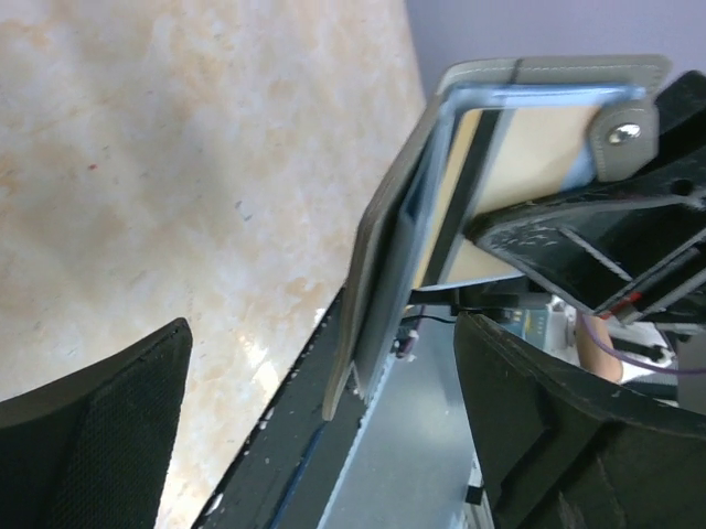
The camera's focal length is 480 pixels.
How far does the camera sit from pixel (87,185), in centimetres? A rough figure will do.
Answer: 21 centimetres.
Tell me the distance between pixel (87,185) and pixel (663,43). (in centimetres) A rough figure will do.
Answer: 63 centimetres.
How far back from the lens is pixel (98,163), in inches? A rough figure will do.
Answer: 9 inches.
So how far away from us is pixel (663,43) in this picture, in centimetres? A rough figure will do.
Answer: 56 centimetres.
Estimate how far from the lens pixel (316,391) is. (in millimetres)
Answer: 380 millimetres.
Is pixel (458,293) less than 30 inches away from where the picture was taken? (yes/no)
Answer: Yes.
